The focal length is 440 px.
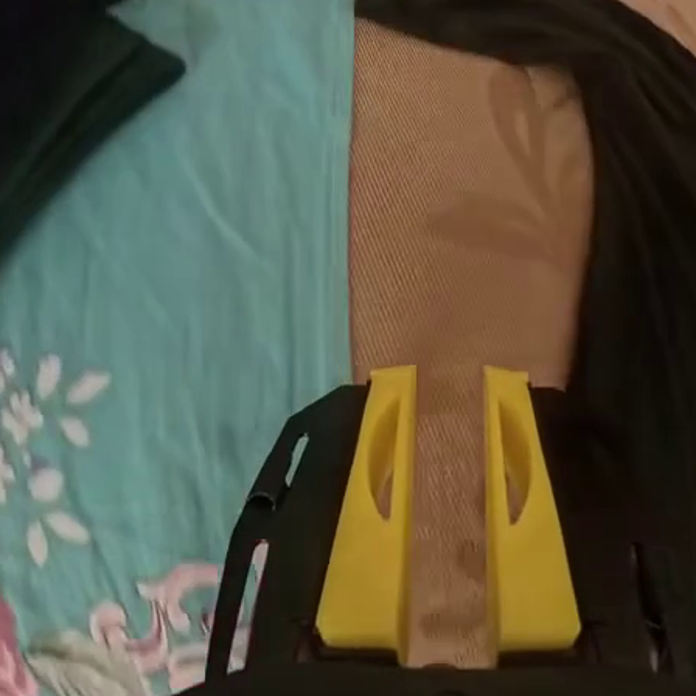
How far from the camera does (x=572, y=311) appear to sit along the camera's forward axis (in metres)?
0.193

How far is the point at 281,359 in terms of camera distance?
167 mm

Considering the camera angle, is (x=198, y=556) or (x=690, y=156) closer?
(x=198, y=556)

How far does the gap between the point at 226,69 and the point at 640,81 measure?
26.8 cm

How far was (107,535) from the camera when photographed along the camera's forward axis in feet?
0.479

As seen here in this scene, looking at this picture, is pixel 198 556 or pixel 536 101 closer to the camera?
pixel 198 556

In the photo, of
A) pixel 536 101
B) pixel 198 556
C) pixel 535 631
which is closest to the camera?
pixel 535 631

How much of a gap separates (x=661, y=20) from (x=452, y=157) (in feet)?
0.998

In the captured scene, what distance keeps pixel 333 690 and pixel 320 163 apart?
7.15 inches

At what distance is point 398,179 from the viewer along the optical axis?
18.9 cm

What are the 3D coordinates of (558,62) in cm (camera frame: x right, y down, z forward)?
(12.0, -18.4, 22.0)

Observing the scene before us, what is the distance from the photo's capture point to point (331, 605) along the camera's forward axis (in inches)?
2.55

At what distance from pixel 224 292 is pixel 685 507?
10.20 inches

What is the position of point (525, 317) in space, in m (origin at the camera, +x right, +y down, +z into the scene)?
(0.081, -0.015, 0.188)

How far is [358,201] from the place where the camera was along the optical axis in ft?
0.606

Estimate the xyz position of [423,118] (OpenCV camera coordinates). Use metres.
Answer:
(0.032, -0.112, 0.196)

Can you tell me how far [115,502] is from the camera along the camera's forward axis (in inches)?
5.86

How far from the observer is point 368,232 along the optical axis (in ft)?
0.600

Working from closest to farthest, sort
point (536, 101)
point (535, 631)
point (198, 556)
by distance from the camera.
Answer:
point (535, 631), point (198, 556), point (536, 101)

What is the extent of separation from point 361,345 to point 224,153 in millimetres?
100

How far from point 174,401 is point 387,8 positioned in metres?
0.220

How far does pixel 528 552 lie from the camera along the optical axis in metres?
0.066

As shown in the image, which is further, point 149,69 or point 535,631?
point 149,69
